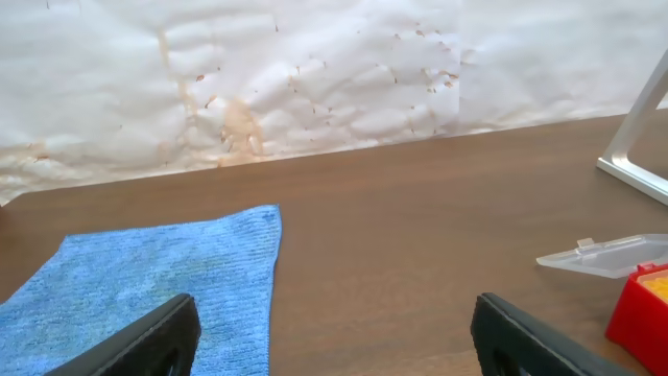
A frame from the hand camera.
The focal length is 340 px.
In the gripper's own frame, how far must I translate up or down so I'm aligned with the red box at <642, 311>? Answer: 9.7 cm down
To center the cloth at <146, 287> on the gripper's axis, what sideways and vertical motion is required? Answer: 20.0 cm left and 17.4 cm down
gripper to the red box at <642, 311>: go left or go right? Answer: right
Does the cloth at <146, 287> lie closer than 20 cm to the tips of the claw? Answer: no
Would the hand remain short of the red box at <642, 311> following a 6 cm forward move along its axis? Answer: yes
